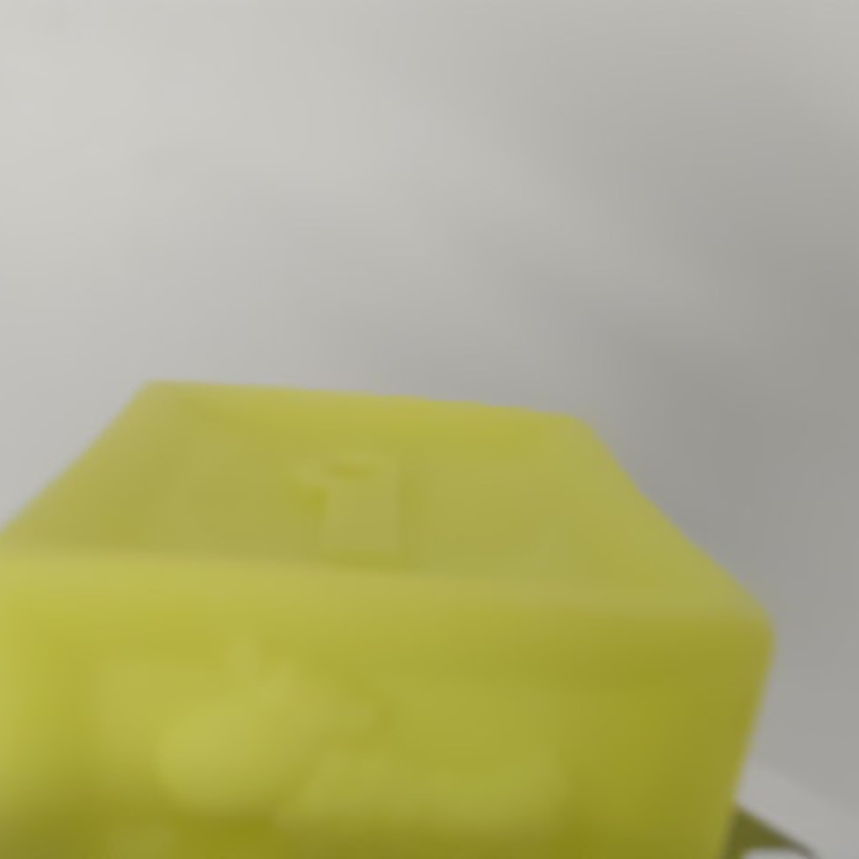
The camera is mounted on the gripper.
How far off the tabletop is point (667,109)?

It's 0 mm up.

